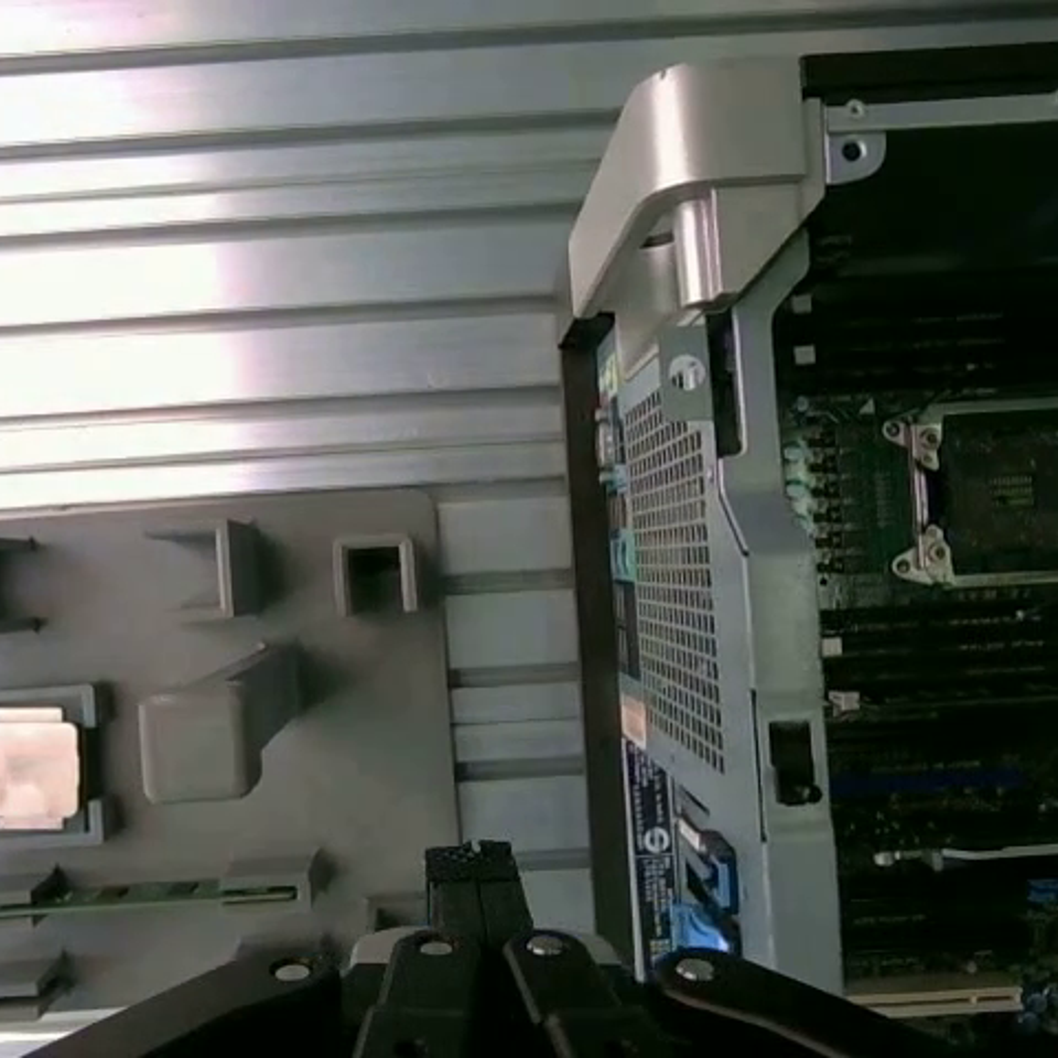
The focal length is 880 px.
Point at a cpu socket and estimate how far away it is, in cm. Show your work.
Pixel: (1012, 474)
Edge pixels: (1001, 403), (1013, 583)
Span in pixels = sqrt((1013 - 1001)^2 + (583 - 403)^2) = 180 px
Real span: about 7.3 cm
Depth = focal length * real span / span in pixels = 880 * 7.3 / 180 = 35.7 cm
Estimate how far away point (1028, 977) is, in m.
0.348
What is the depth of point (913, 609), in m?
0.352
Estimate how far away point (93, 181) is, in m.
0.381
